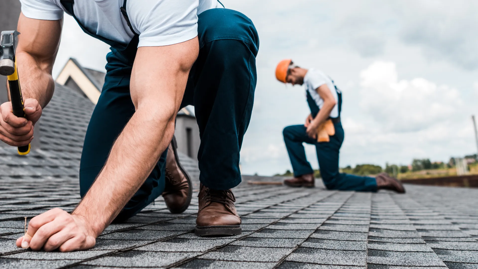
I need the width of the dark trousers at <203, 92>. (Unit: cm)

43

Of the brown leather boot at <176, 182> and the dark trousers at <203, 92>, which is a longer way from the camera?

brown leather boot

need distance the dark trousers at <203, 92> to the brown leather boot at <176, 182>
(Unit: cm)

36

